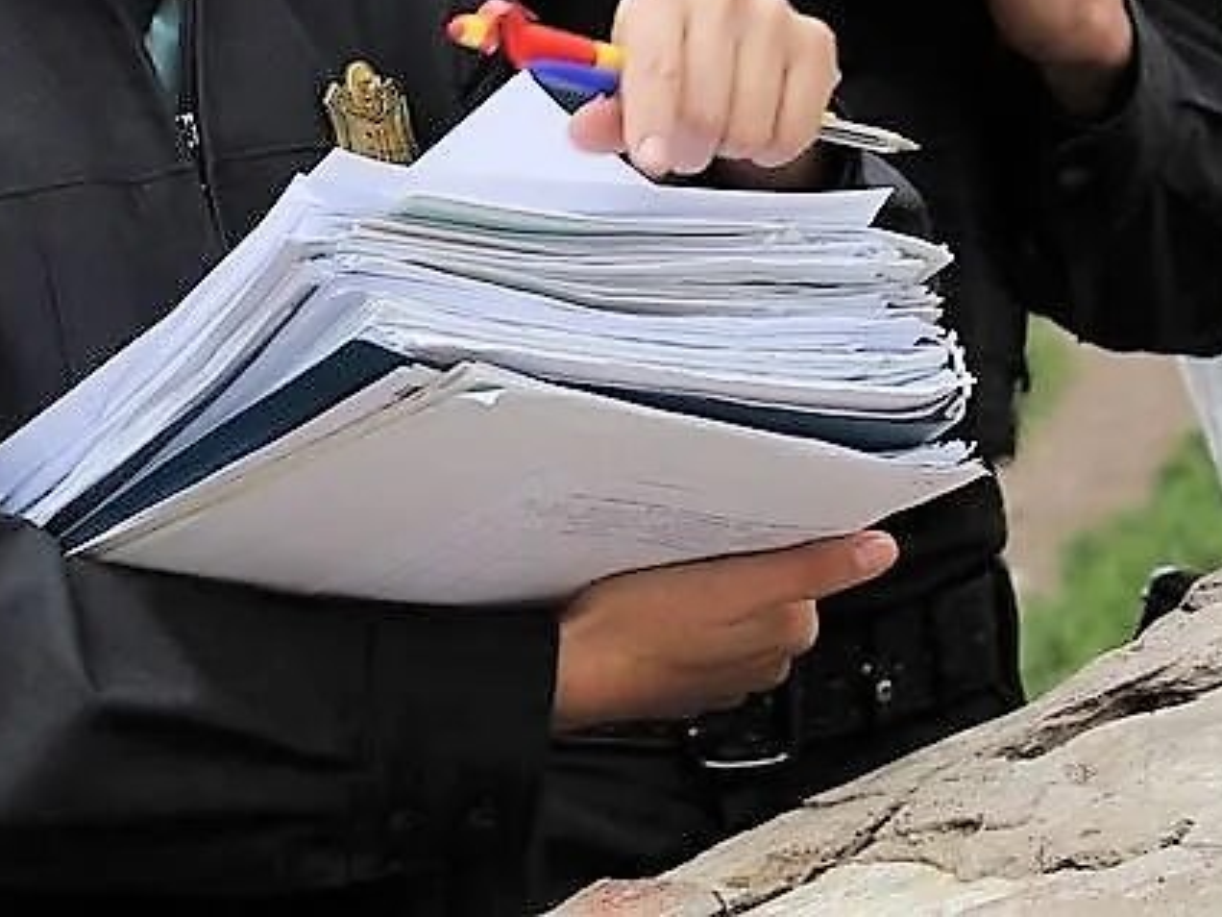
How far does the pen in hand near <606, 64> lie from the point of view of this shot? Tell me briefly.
Roughly 185 cm.
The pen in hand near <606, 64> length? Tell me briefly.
Roughly 15 cm at its longest.
